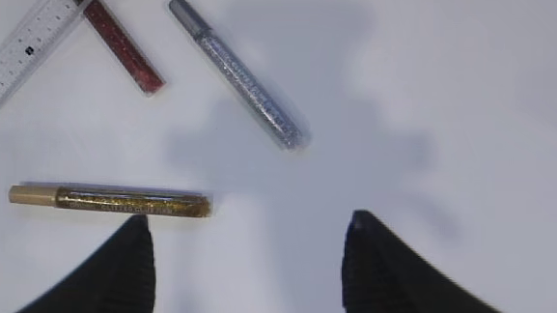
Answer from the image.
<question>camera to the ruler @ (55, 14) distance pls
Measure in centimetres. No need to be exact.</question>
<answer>33 centimetres</answer>
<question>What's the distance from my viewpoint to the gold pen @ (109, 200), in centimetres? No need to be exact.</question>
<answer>30 centimetres</answer>
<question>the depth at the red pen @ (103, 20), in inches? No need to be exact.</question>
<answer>13 inches</answer>
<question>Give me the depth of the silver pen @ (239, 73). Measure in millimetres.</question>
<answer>305 millimetres</answer>
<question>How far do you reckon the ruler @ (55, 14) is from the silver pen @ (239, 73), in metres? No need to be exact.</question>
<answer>0.14 metres</answer>
